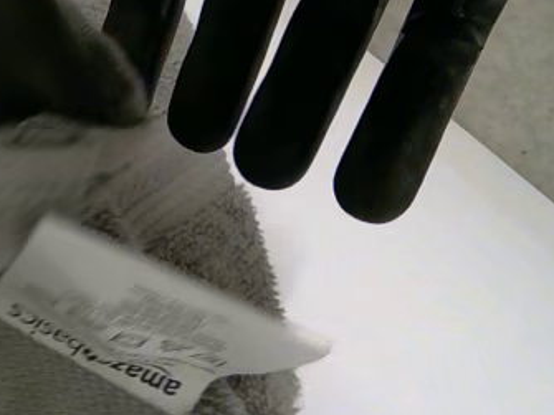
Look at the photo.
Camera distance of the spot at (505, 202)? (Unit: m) 0.542 meters
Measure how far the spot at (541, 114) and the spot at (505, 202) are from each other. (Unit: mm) 141 millimeters
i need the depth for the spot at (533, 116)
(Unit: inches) 25.2 inches
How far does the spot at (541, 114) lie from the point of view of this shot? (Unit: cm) 63.8 centimeters
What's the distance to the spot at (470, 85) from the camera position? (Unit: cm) 64.7 centimeters
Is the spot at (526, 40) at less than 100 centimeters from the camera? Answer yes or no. yes
